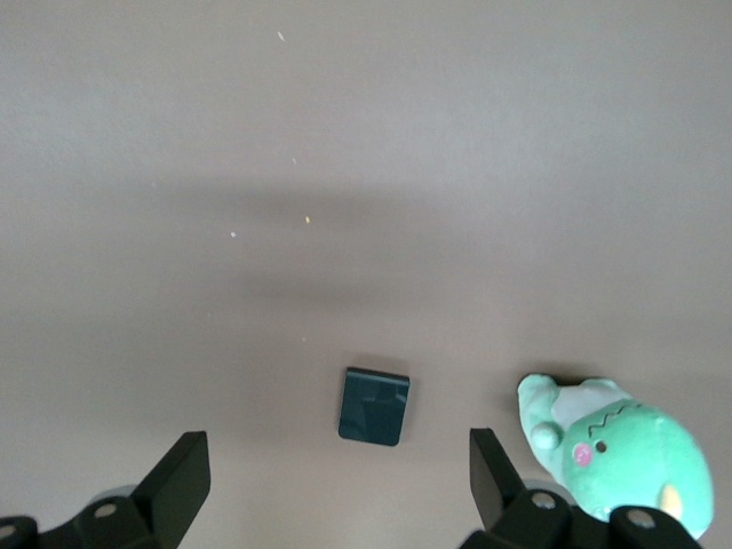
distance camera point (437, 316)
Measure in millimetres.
About 476 millimetres.
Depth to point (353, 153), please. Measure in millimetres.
Estimated at 444 millimetres.
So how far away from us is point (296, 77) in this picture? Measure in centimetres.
About 43.1 centimetres.
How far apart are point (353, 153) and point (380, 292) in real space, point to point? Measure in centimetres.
It's about 14.6 centimetres.
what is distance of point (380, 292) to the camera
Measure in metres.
0.475 metres from the camera.
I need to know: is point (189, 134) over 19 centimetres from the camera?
Yes
